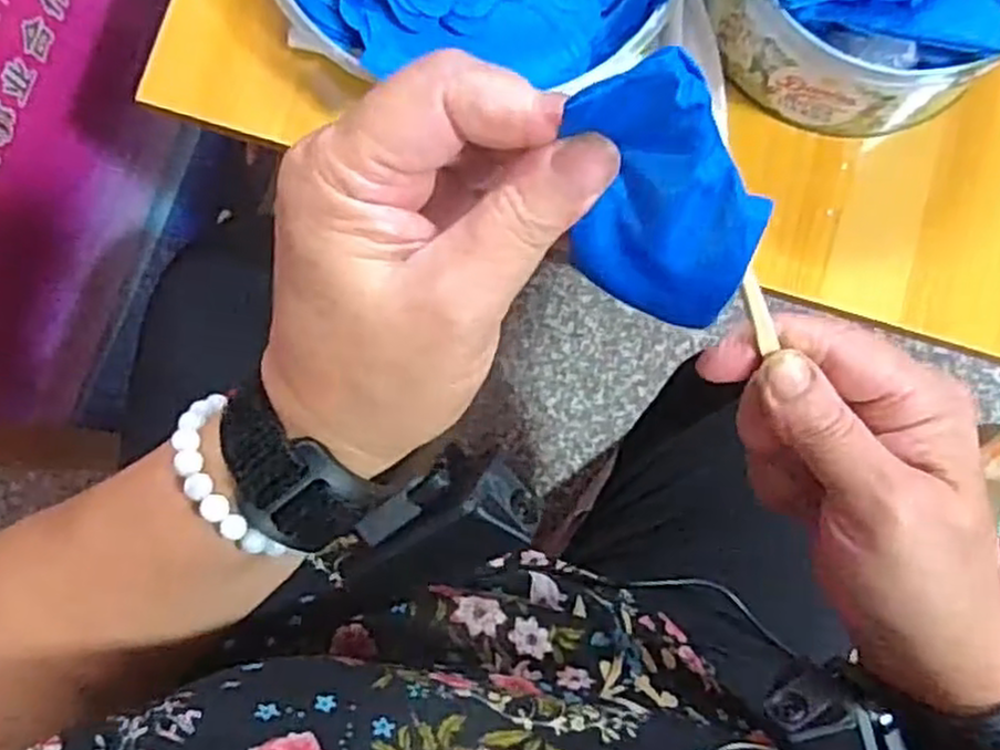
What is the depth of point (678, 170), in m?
0.210
